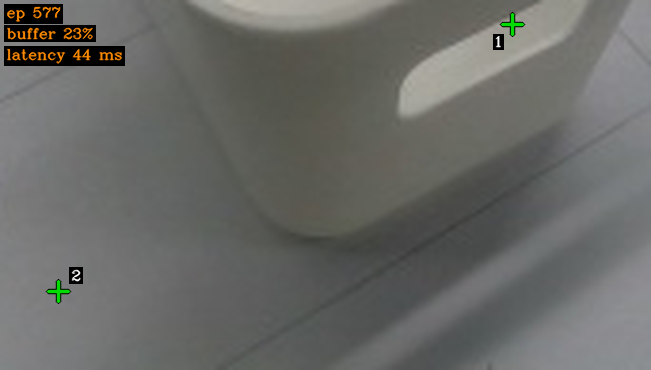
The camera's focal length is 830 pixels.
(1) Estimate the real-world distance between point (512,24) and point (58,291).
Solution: ~13.4 cm
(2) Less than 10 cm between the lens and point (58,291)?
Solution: no
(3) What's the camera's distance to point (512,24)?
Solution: Roughly 22.0 cm.
